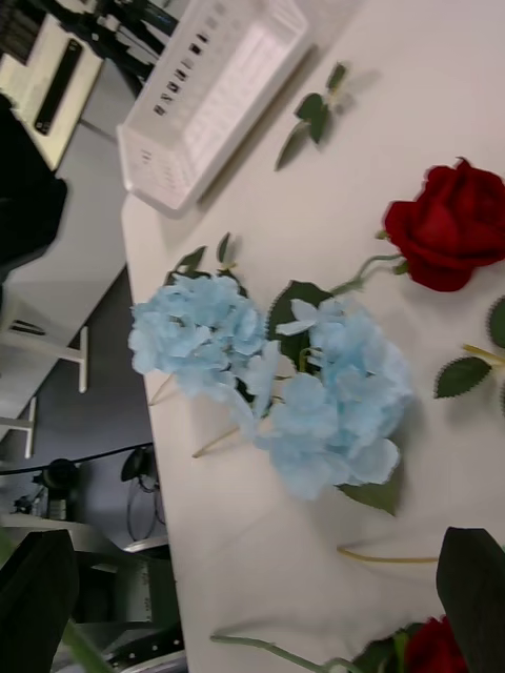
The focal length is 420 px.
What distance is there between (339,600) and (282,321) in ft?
0.786

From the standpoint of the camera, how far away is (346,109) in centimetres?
50.0

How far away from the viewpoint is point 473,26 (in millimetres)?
393

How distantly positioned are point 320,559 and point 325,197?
15.06 inches

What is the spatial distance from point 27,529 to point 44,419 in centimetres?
348.5

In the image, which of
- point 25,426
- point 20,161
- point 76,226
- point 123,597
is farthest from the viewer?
point 25,426

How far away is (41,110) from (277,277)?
179.7 centimetres

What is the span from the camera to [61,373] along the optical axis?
3620 millimetres

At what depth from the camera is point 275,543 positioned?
0.401m

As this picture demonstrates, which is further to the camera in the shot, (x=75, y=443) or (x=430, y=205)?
(x=75, y=443)

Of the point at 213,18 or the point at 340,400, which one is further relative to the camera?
the point at 213,18

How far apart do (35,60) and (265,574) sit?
2065 mm

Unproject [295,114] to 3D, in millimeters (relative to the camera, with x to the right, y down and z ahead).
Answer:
(67, -313, 574)

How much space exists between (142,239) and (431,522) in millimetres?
772

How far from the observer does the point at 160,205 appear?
27.15 inches

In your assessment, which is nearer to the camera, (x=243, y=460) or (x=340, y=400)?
(x=340, y=400)

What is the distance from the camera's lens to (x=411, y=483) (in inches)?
12.54

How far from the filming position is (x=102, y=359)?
298.6 cm

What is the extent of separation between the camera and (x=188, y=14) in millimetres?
708

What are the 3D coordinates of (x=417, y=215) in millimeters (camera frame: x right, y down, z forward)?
(129, -93, 312)

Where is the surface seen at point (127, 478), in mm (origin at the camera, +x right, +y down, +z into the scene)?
(-606, 717, 2093)

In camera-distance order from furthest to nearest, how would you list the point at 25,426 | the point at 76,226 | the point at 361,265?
the point at 25,426 > the point at 76,226 > the point at 361,265

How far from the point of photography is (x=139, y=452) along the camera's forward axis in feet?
7.058
